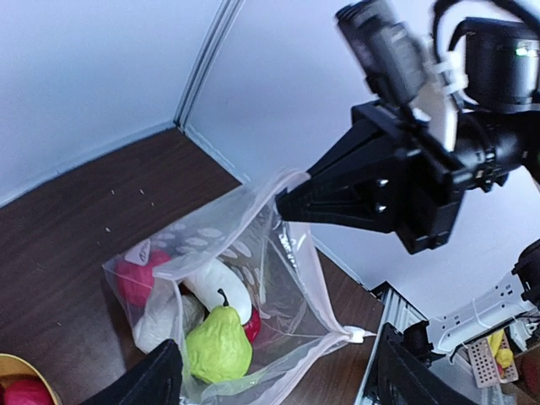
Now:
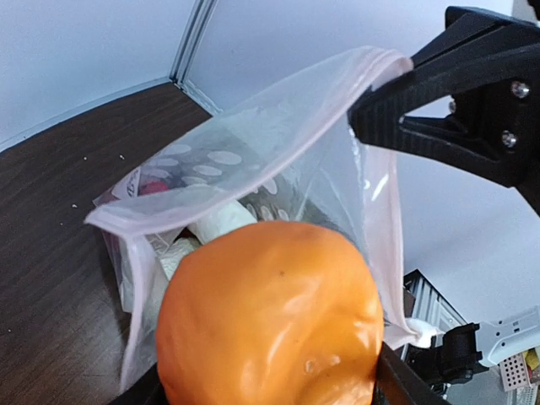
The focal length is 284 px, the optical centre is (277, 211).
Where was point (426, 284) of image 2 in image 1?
[395, 294]
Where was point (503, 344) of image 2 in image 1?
[448, 335]
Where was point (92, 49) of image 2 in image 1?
[114, 101]
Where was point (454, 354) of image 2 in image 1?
[413, 347]
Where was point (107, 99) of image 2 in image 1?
[124, 141]
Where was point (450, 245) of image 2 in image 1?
[412, 259]
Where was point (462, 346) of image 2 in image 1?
[418, 340]
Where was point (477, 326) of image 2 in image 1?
[427, 322]
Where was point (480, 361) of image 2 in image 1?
[433, 350]
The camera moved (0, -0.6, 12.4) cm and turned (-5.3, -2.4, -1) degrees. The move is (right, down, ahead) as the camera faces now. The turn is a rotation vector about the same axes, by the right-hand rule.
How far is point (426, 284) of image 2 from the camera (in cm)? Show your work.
Same point in image 1: (395, 294)
Lens distortion: too large to triangulate
Depth by eye ≈ 57.5 cm
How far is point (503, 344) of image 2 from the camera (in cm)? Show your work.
Same point in image 1: (448, 335)
Lens distortion: too large to triangulate
Depth by eye ≈ 28.0 cm
